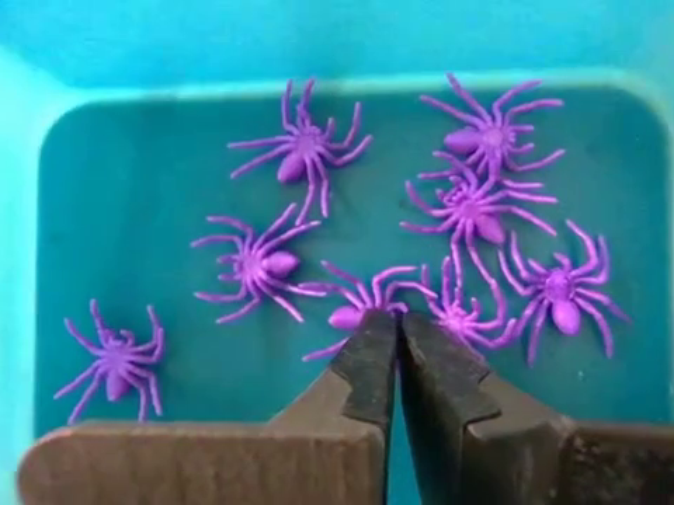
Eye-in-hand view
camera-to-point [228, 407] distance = 13.3 cm.
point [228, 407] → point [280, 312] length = 3.2 cm.
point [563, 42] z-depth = 11.7 cm.
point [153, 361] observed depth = 13.7 cm.
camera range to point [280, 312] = 13.2 cm.
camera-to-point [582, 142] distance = 12.4 cm.
